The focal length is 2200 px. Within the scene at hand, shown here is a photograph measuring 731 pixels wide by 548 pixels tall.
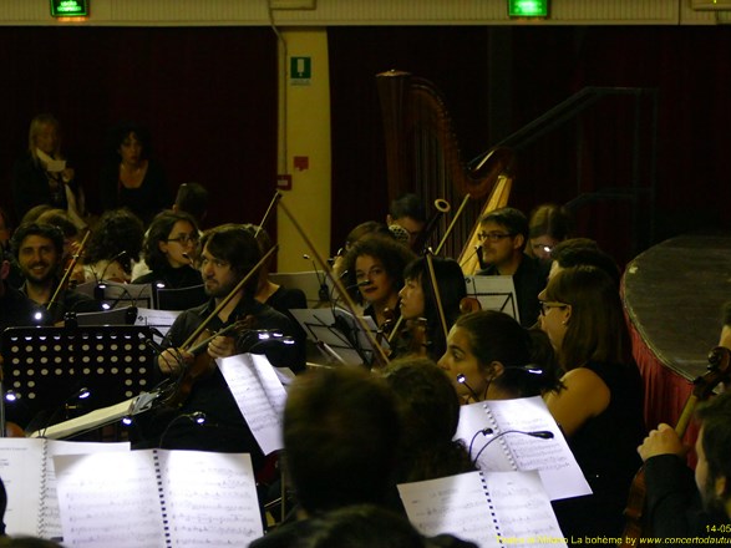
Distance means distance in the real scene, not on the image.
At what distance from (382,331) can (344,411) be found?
4.68 meters

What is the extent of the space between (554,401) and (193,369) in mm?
2139

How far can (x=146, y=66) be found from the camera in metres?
18.1

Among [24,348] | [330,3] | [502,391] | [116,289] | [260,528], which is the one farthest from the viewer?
[330,3]

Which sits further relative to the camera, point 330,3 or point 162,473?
point 330,3

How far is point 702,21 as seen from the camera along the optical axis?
17.2m

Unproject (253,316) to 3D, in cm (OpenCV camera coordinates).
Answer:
(-44, 17, 857)

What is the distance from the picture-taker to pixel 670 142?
58.5 ft

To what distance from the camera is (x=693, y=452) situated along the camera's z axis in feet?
22.9

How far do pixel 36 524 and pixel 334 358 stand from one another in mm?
2775

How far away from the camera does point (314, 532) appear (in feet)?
8.84

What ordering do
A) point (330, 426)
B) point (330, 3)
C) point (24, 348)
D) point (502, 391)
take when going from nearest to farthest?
1. point (330, 426)
2. point (502, 391)
3. point (24, 348)
4. point (330, 3)

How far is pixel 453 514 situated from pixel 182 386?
12.7ft

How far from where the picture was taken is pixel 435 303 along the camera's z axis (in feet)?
28.0

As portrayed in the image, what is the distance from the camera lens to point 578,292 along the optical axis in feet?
23.2

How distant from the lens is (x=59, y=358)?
7677 mm

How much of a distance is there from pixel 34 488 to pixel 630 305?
4.69m

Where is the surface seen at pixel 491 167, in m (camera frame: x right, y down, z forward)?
(0.76, -0.64, 13.28)

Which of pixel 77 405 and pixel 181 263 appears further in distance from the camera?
pixel 181 263

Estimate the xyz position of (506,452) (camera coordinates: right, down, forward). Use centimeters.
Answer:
(35, 44, 546)

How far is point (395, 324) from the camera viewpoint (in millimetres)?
8822

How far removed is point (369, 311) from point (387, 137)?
2873 mm

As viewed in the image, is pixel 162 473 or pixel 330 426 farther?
pixel 162 473
